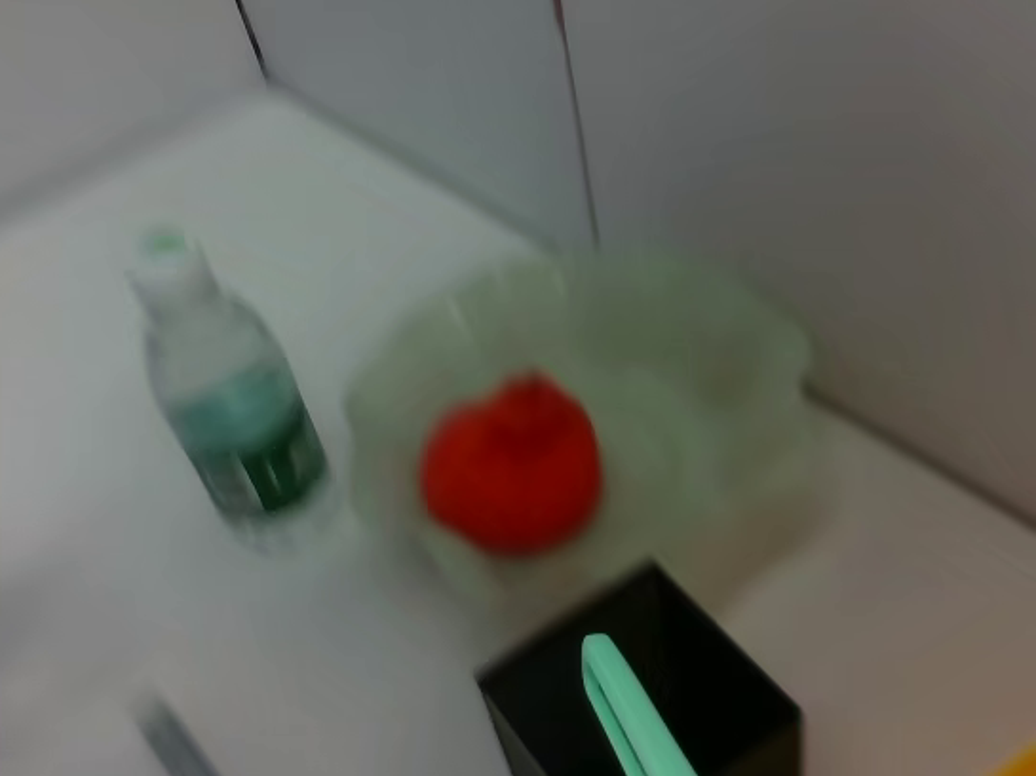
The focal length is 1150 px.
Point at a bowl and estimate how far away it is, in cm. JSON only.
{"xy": [675, 423], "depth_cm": 57.1}
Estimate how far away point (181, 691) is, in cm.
52.1
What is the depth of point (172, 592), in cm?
56.4
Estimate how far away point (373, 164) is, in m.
0.827
